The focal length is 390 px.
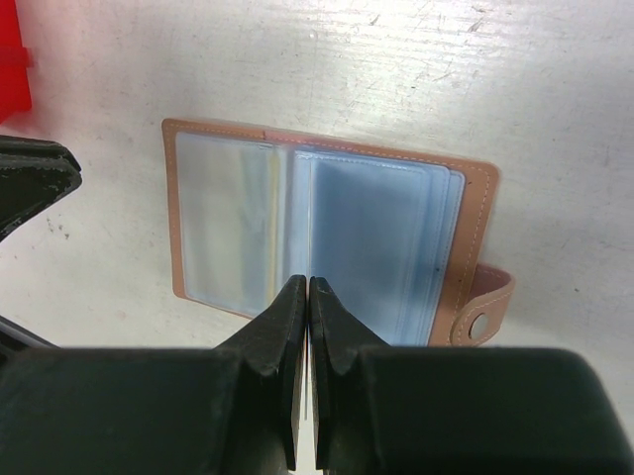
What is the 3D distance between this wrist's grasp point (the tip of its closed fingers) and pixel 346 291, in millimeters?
45

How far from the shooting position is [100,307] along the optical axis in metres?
0.281

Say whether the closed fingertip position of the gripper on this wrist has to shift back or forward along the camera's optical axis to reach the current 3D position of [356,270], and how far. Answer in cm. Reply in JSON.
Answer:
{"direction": "forward", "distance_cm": 3.5}

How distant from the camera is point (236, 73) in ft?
0.584

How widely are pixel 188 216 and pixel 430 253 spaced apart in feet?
0.431

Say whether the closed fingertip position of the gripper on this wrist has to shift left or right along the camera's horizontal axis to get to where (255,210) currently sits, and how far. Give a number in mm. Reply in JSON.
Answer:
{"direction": "left", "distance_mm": 27}

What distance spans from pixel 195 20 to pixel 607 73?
0.542 ft

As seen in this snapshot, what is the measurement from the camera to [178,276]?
237 millimetres

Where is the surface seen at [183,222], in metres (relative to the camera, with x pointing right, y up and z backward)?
(-0.074, 0.008, -0.220)

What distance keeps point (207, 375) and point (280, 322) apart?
6.4 centimetres

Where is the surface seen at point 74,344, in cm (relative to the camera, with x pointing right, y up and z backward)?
(-19.4, -8.8, -31.3)

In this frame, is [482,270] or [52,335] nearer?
[482,270]

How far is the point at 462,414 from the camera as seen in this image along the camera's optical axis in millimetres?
30

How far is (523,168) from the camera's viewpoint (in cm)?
14.4

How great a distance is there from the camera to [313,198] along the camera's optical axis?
0.598 feet

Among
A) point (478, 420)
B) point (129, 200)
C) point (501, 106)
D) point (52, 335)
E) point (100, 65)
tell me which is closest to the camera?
point (478, 420)

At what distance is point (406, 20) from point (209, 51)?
0.297 feet

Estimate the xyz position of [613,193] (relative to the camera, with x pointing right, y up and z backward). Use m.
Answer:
(0.105, 0.015, -0.135)

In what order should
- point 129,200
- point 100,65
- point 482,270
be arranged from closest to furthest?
point 482,270 < point 100,65 < point 129,200

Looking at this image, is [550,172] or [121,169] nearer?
[550,172]

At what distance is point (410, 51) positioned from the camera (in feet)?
0.480

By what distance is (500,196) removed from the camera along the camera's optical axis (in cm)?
15.0

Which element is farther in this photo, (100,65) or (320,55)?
(100,65)

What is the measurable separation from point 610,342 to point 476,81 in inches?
4.49

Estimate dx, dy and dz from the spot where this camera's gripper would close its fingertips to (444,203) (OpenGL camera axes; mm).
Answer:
(56, 32, -10)

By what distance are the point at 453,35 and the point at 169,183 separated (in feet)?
0.515

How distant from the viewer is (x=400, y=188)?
0.164m
